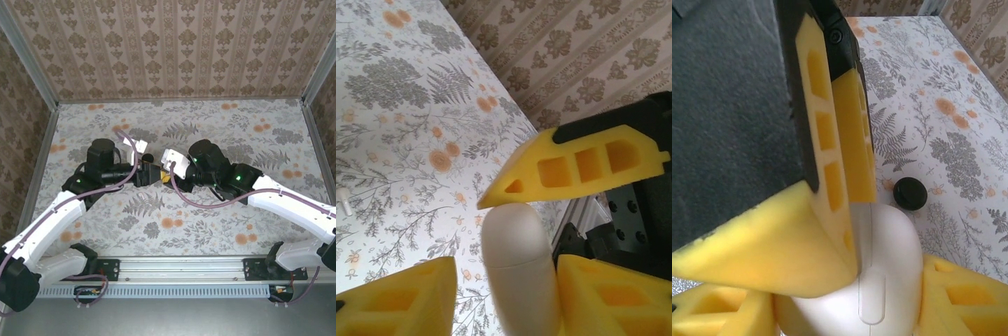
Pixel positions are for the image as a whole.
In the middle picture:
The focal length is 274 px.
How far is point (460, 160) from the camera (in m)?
0.471
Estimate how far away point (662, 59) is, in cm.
59.3
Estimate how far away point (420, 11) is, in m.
0.599
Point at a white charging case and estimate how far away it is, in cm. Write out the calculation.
Pixel: (517, 273)
Edges: (488, 277), (554, 265)
Span in the image = sqrt((554 - 488)^2 + (277 - 265)^2) = 67 px
True span ≈ 2.0 cm
Depth = focal length * true span / span in the image = 274 * 2.0 / 67 = 8.2 cm
